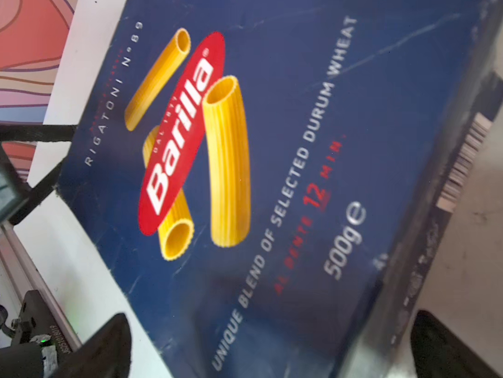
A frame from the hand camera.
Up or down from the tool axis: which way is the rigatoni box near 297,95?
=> Up.
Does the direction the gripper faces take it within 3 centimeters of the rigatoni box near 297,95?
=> No.
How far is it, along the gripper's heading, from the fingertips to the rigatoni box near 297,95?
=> 35 millimeters.
